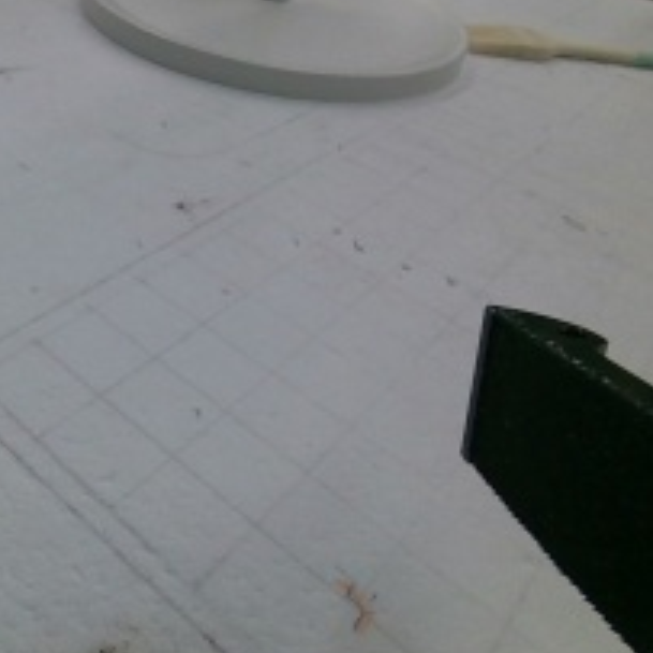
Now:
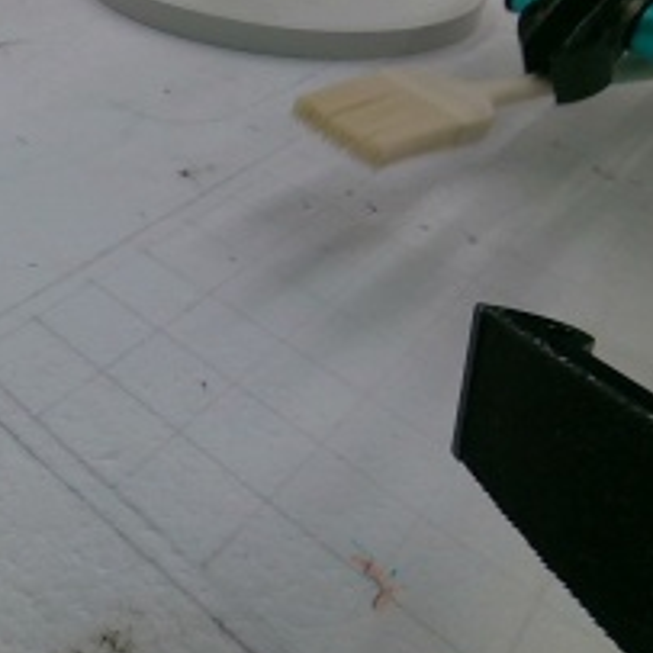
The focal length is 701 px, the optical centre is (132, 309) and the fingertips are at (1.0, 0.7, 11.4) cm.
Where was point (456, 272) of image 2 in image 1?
[436, 312]
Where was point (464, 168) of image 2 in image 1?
[445, 213]
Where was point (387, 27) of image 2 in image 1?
[373, 72]
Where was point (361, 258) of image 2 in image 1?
[347, 295]
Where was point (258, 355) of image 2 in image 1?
[249, 385]
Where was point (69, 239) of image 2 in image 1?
[69, 266]
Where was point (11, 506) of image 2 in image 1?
[13, 523]
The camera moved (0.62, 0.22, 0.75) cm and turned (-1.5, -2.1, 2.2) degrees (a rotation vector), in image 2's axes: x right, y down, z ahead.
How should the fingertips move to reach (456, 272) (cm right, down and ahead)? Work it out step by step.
Match in image 1: (436, 312)
Lens distortion: small, but there's too little parallax to triangulate reliably
Depth ≈ 19.5 cm
Right of the camera = (x − centre x) × depth / focal length = (456 − 132) × 19.5 / 701 = 9.0 cm
Down from the camera = (y − centre y) × depth / focal length = (272 − 309) × 19.5 / 701 = -1.0 cm
From the fingertips = (right, down, depth) − fingertips = (9.0, -1.0, 19.5) − (1.0, 0.7, 11.4) = (8.0, -1.7, 8.1) cm
Would closing now pinch that exact spot? no
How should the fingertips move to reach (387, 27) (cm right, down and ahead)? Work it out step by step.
Match in image 1: (373, 72)
Lens distortion: small, but there's too little parallax to triangulate reliably
Depth ≈ 29.8 cm
Right of the camera = (x − centre x) × depth / focal length = (387 − 132) × 29.8 / 701 = 10.8 cm
Down from the camera = (y − centre y) × depth / focal length = (27 − 309) × 29.8 / 701 = -12.0 cm
From the fingertips = (right, down, depth) − fingertips = (10.8, -12.0, 29.8) − (1.0, 0.7, 11.4) = (9.8, -12.7, 18.4) cm
Would closing now pinch that exact spot? no
